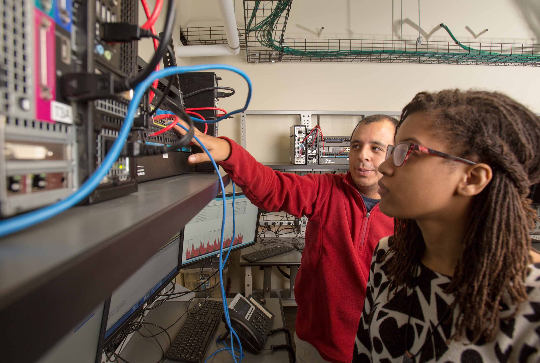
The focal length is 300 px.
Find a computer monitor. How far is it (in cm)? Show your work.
Location: (141, 288)
Endpoints: (103, 345), (180, 242)
Apparent size = √((180 - 103)² + (345 - 242)²) = 129 px
Real size ≈ 40.1 cm
Depth = focal length · real size / apparent size = 300 · 40.1 / 129 = 93.3 cm
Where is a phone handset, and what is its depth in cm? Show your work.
Location: (249, 322)
Endpoints: (238, 293), (260, 351)
Apparent size = √((260 - 238)² + (351 - 293)²) = 62 px
Real size ≈ 22.0 cm
Depth = focal length · real size / apparent size = 300 · 22.0 / 62 = 106.5 cm
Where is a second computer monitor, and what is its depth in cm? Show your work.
Location: (211, 229)
Endpoints: (182, 252), (256, 206)
Apparent size = √((256 - 182)² + (252 - 206)²) = 87 px
Real size ≈ 41.6 cm
Depth = focal length · real size / apparent size = 300 · 41.6 / 87 = 143.4 cm
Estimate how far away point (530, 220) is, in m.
0.727
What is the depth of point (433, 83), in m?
2.098
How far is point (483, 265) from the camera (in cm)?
68.4
